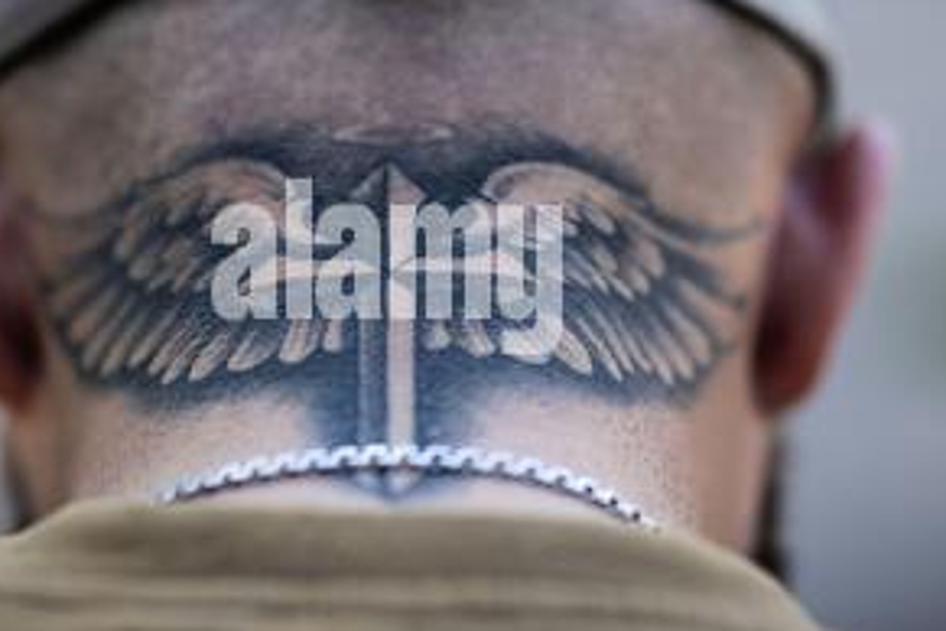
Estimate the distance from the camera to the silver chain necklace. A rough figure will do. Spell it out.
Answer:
sixty-nine centimetres
